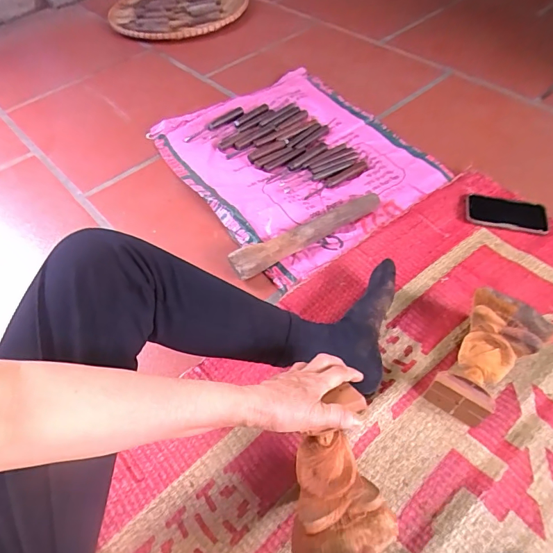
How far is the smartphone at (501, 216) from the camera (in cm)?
78.5
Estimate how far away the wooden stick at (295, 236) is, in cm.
78.1
